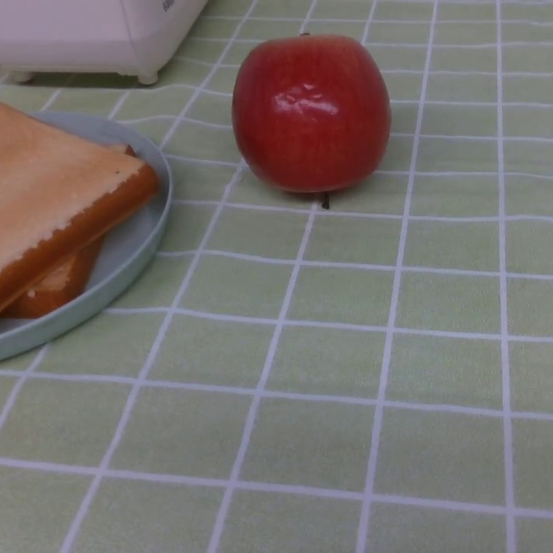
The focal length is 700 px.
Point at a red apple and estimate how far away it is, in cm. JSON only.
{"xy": [311, 108], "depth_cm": 31.6}
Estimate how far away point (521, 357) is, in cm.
28.4
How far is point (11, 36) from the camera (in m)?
0.425
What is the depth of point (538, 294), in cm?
31.0
